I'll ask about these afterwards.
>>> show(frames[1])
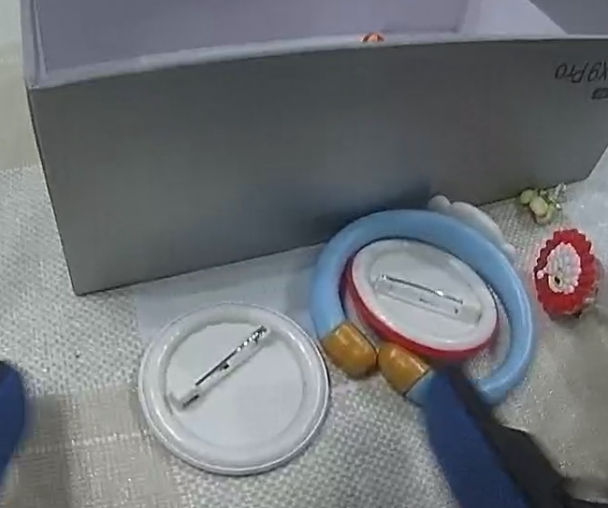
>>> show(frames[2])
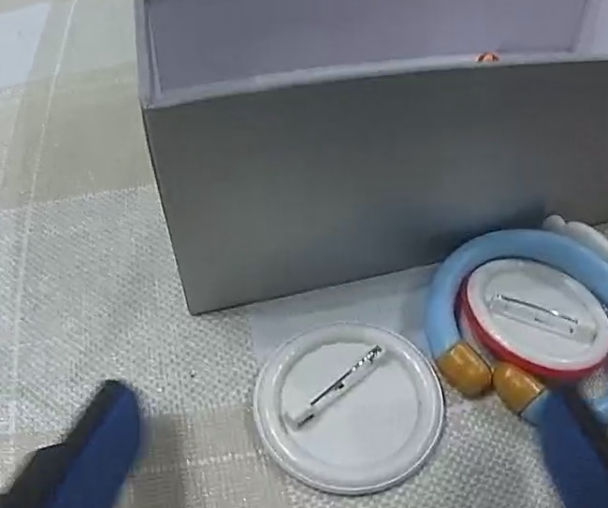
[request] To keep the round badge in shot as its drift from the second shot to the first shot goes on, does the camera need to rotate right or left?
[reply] left
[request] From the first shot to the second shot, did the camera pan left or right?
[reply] left
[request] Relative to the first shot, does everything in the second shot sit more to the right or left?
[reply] right
